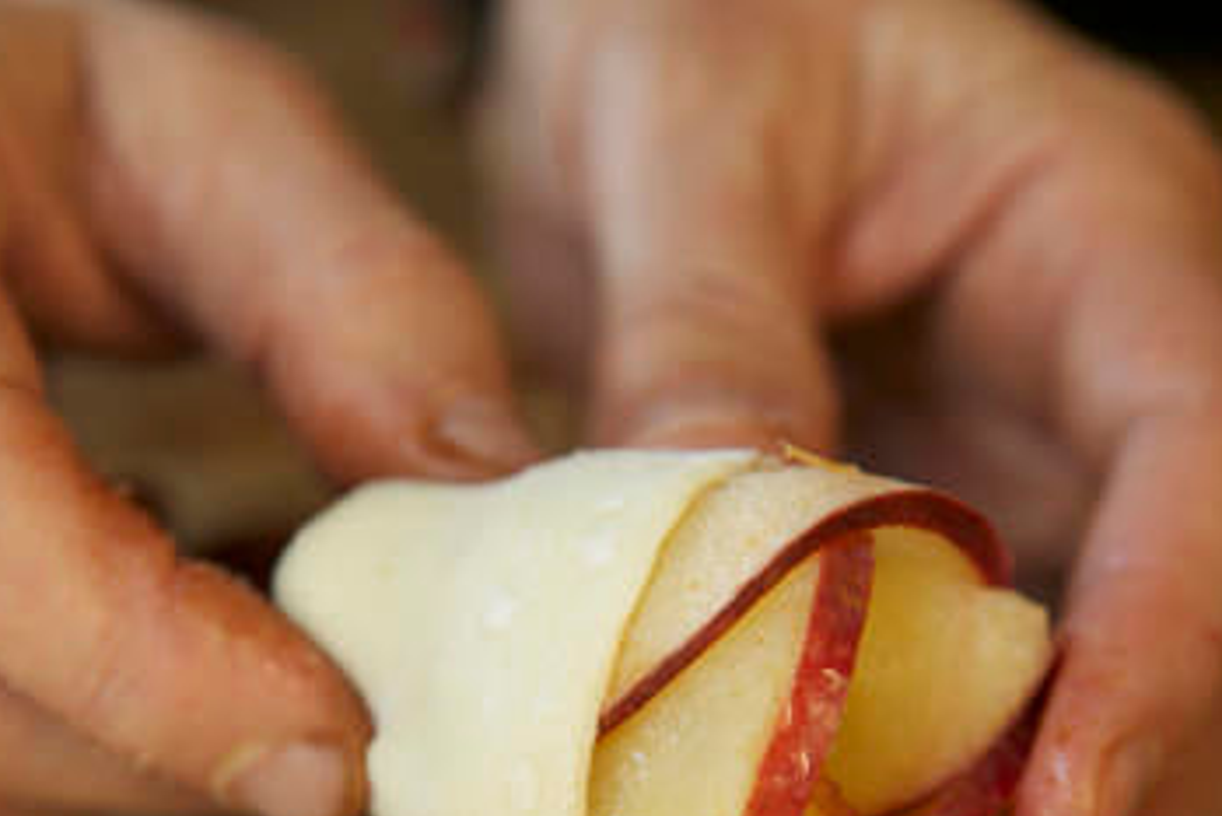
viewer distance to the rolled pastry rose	25.9 cm
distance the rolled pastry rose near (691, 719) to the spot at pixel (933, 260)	11.4 cm
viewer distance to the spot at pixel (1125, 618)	28.5 cm
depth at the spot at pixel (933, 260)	35.3 cm
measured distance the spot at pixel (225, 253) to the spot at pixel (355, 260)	1.7 cm
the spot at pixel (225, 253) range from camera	31.0 cm
